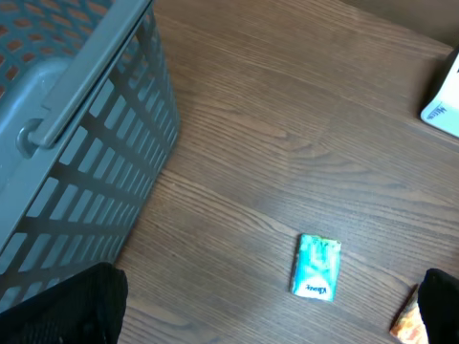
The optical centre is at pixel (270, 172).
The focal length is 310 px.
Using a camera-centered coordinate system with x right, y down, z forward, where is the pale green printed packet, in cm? (6.1, 10.7, 38.7)
